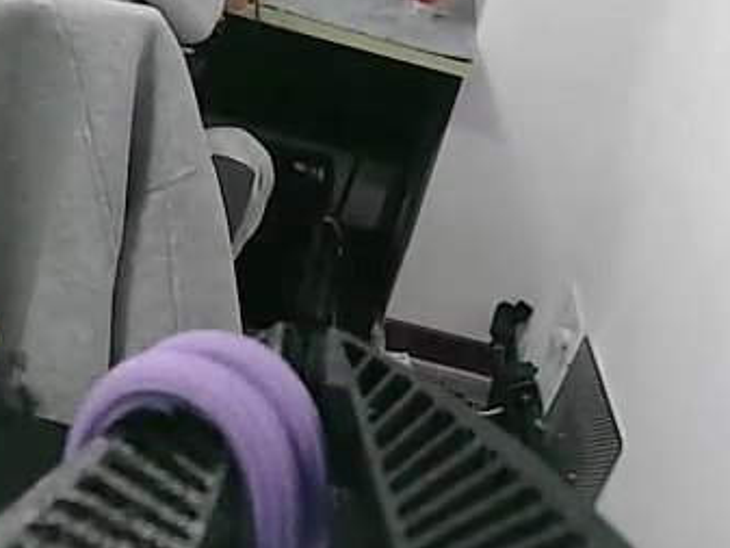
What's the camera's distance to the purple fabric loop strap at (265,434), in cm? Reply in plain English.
The estimated depth of the purple fabric loop strap at (265,434) from the camera is 11.1 cm.
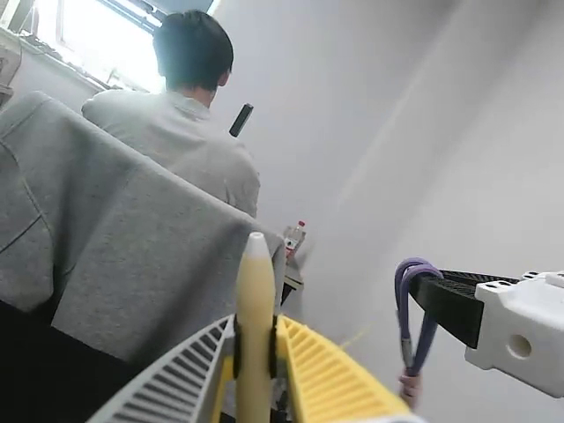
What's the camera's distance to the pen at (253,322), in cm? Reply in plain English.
The estimated depth of the pen at (253,322) from the camera is 12.4 cm.
